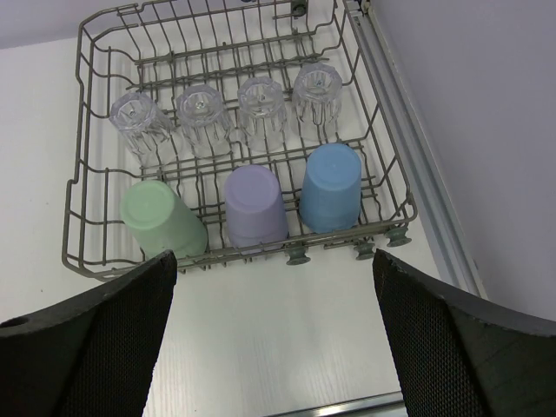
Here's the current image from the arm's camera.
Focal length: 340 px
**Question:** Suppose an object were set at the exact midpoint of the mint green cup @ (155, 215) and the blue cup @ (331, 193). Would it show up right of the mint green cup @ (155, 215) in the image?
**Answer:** yes

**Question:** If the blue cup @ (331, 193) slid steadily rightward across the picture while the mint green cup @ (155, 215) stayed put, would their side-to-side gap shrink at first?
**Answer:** no

